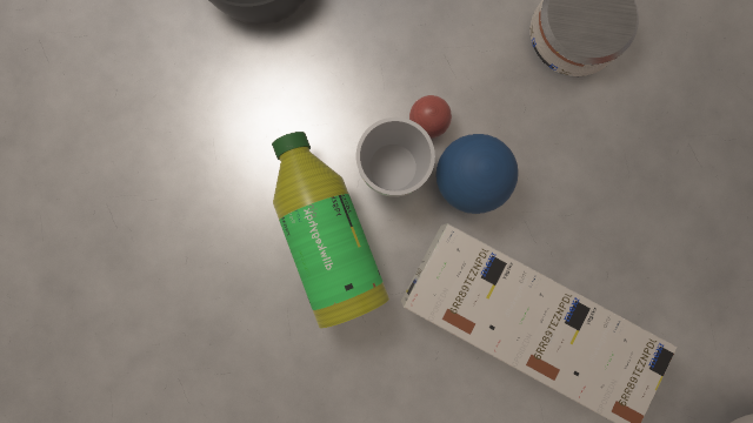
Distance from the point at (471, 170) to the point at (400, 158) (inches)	3.1
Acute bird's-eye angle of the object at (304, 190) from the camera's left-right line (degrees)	69
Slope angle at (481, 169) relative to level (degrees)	7
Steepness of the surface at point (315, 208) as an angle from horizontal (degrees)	7
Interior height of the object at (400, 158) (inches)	1.9
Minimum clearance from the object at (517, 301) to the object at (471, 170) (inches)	0.6
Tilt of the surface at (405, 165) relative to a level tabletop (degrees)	0
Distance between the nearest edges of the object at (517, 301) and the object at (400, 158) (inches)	1.5
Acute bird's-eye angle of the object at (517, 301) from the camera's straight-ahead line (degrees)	64
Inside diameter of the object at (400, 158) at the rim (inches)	2.2
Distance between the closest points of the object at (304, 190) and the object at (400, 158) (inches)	0.6
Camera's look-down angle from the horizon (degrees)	86
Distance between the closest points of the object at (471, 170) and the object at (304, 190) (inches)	2.8
